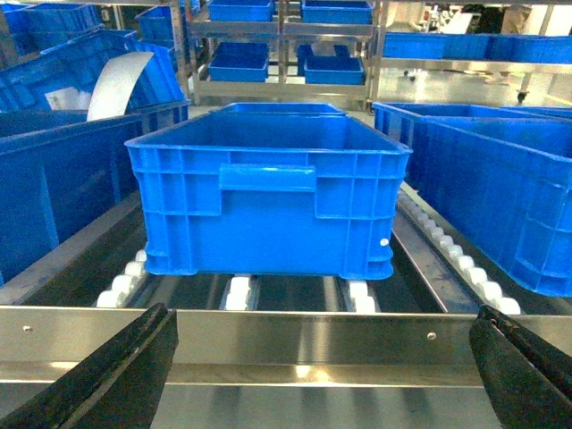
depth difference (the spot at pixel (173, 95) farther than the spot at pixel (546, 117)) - 9 inches
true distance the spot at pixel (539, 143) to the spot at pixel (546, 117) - 4 inches
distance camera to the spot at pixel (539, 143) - 30 inches
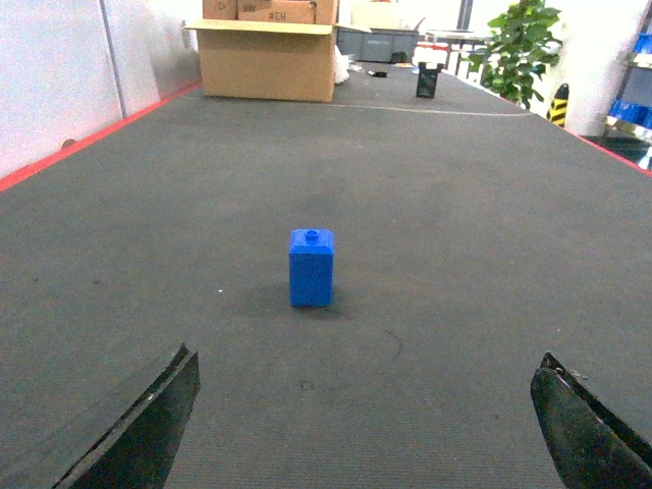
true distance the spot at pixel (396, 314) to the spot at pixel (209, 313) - 8 inches
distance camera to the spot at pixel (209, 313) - 17 inches
